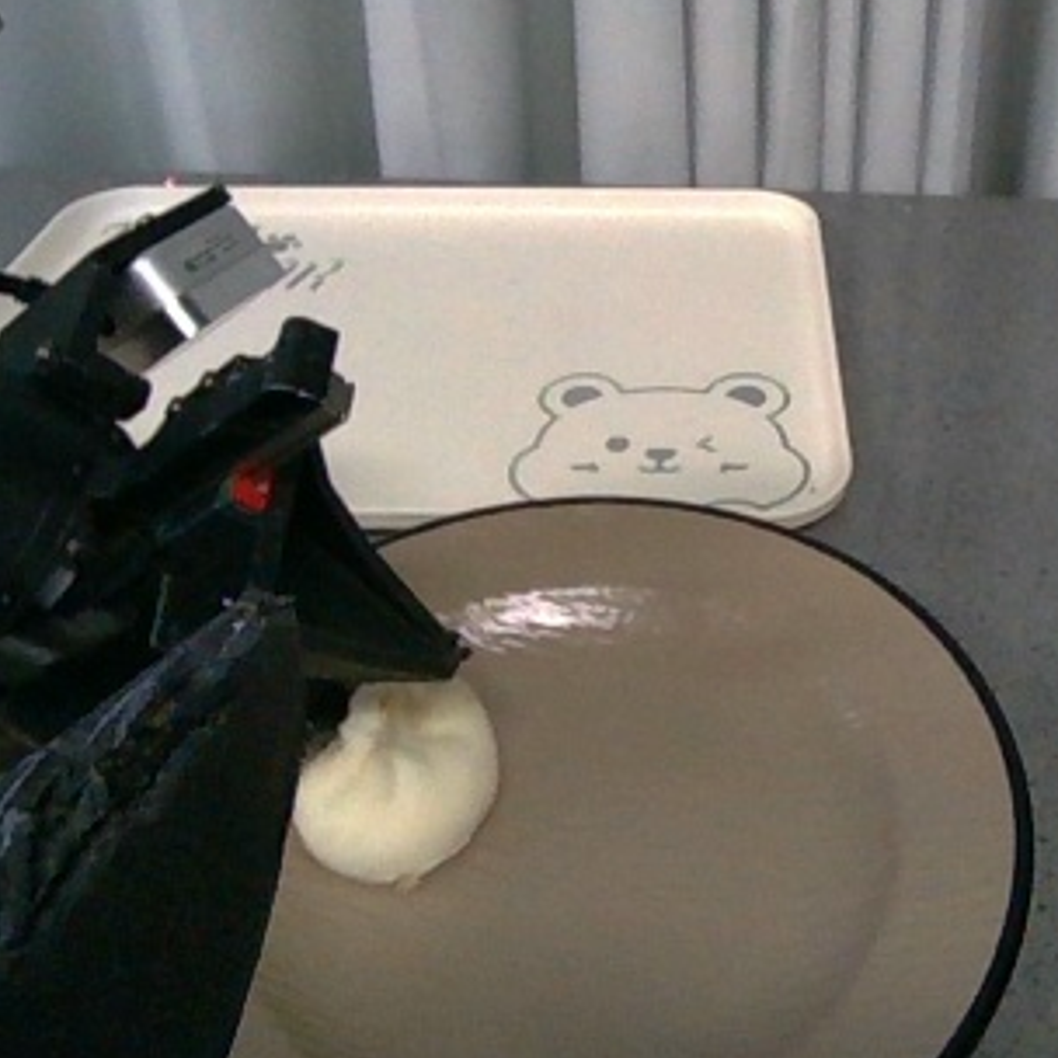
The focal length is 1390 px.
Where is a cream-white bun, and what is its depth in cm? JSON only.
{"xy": [398, 791], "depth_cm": 33.5}
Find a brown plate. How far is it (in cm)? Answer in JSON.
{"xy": [732, 913], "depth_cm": 33.9}
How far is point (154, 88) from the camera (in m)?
0.749
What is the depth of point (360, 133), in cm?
77.9
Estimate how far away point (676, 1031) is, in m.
0.314
